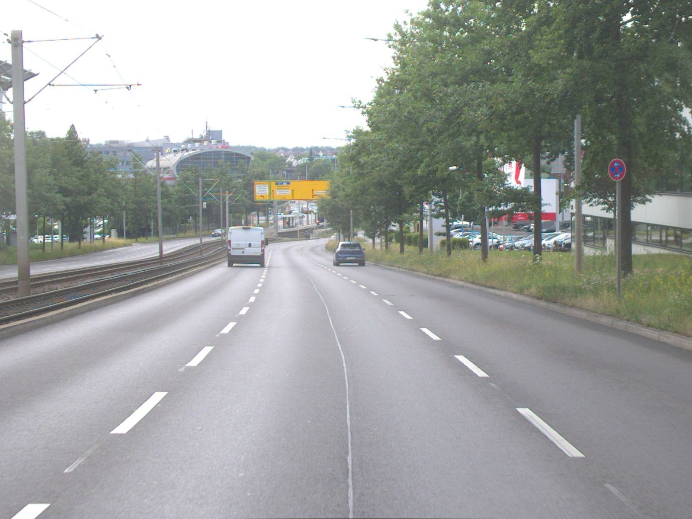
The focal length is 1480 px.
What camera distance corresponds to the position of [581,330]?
24603 millimetres

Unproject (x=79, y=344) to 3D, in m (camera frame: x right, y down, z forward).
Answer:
(-3.60, 1.14, 20.01)

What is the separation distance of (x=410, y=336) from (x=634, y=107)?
39.2 ft

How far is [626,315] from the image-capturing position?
26167mm

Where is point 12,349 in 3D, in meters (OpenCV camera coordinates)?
(-4.27, 1.14, 18.98)

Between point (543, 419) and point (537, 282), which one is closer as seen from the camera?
point (543, 419)

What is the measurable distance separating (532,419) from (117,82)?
3155cm

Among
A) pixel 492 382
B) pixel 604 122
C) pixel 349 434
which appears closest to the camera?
pixel 349 434

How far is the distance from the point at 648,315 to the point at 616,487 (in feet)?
51.4

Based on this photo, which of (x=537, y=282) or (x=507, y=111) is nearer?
(x=507, y=111)

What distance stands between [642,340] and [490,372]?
600 centimetres

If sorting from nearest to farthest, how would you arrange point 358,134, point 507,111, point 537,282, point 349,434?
point 349,434, point 507,111, point 537,282, point 358,134

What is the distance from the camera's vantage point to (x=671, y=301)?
26.5 meters

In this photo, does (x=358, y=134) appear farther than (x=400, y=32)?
Yes

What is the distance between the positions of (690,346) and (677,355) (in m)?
1.34

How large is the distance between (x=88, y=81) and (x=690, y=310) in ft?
77.2

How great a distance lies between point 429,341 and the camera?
21661mm

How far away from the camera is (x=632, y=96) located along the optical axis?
30523 mm

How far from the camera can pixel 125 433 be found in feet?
37.1

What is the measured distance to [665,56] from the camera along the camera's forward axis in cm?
2862

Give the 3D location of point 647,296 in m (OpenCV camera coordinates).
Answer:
(5.18, 0.64, 25.47)

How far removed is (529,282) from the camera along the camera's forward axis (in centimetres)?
4020

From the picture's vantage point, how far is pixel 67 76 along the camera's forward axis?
138ft
